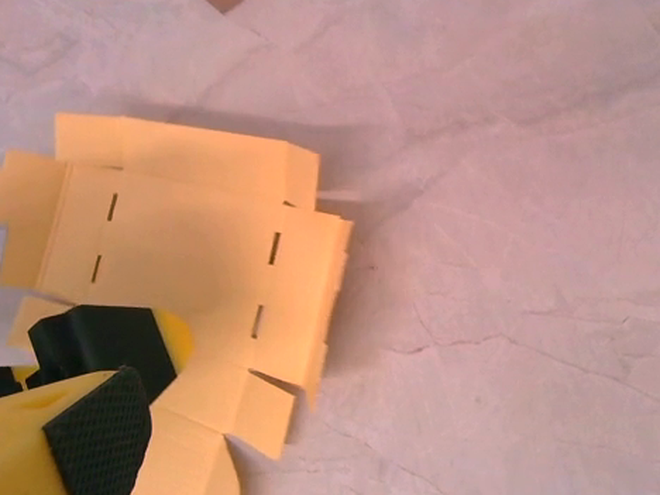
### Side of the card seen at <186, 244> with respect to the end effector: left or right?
left

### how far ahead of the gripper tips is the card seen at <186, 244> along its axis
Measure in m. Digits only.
0.230

